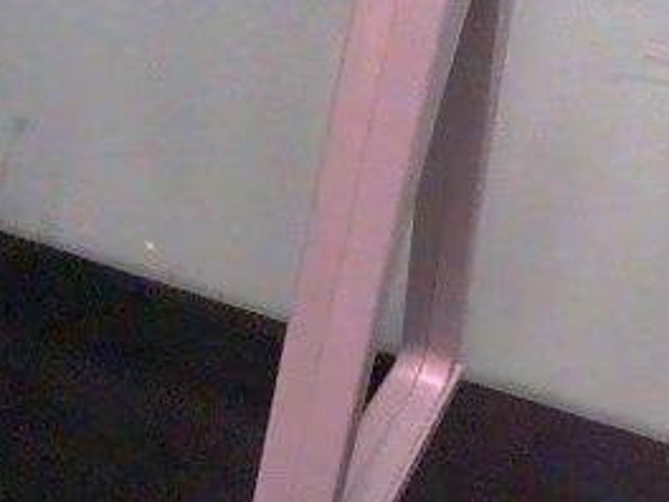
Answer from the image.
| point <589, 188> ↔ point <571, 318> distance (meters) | 0.06 |
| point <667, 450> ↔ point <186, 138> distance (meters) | 0.24 |
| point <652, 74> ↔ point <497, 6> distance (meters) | 0.10 |
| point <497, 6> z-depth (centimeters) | 27 |
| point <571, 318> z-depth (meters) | 0.39 |
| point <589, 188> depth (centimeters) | 37 |
